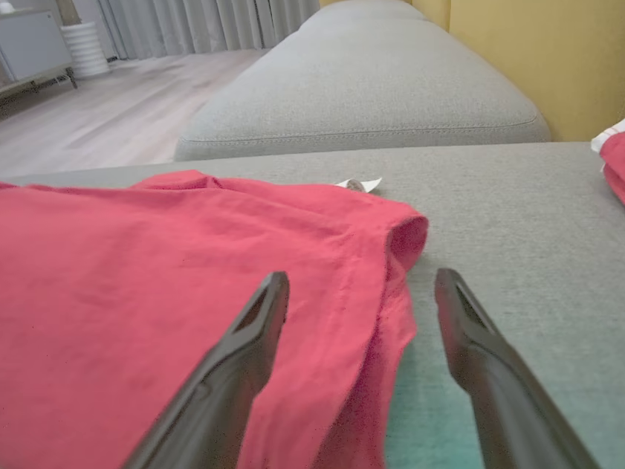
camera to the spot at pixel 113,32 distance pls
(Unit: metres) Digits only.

3.45

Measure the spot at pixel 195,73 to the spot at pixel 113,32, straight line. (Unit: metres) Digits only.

1.37

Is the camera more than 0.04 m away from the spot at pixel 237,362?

yes

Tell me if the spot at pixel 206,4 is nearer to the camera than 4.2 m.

yes

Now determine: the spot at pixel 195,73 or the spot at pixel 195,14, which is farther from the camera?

spot at pixel 195,14

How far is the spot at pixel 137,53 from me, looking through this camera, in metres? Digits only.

3.52

